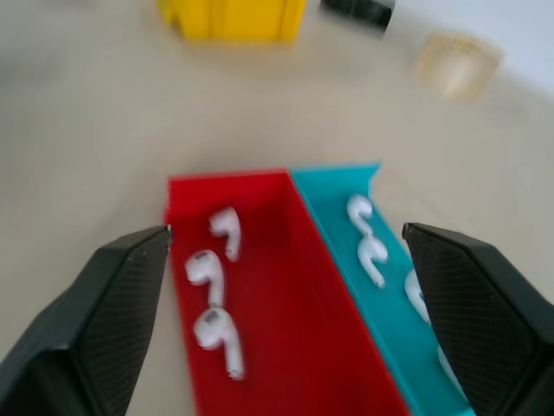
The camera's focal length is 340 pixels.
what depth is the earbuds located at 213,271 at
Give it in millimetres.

It's roughly 183 mm from the lens.

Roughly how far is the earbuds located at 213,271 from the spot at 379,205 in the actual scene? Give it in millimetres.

Best guess: 146 mm.

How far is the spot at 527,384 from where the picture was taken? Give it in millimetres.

58 mm from the camera.

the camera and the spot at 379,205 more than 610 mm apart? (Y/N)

N.

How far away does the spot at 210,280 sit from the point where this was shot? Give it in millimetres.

About 184 mm.

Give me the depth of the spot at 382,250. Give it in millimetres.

215 mm or so.

